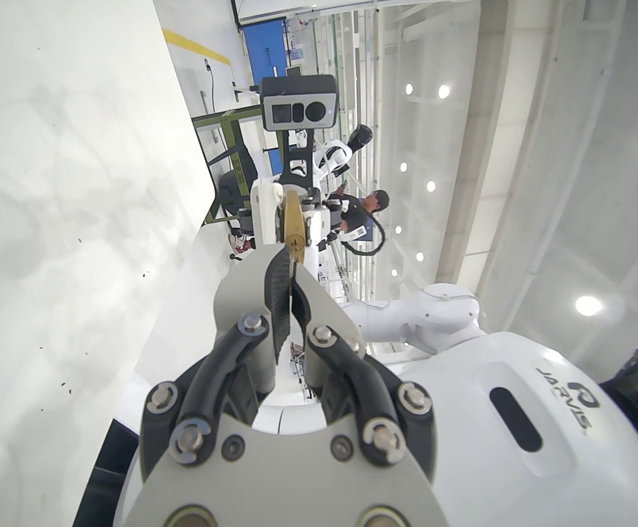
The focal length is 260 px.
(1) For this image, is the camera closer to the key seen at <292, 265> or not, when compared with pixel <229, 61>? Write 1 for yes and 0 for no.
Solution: 1
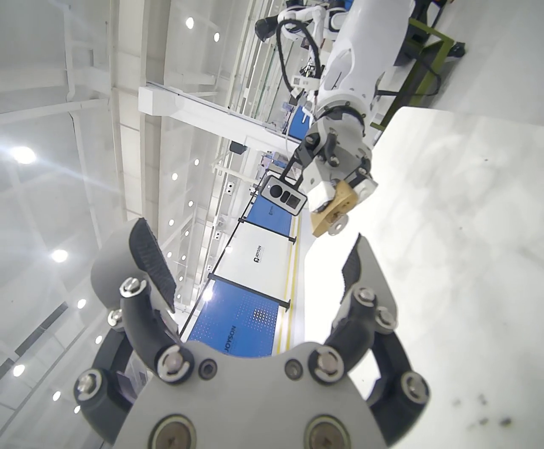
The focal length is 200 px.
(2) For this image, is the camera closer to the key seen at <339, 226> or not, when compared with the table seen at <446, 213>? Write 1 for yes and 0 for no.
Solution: 1
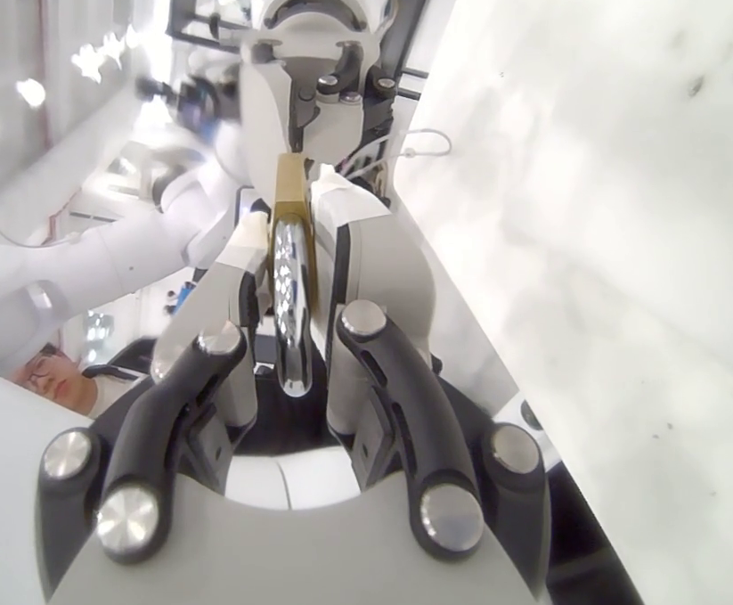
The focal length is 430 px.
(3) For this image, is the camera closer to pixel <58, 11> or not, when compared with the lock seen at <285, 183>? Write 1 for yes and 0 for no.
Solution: 0
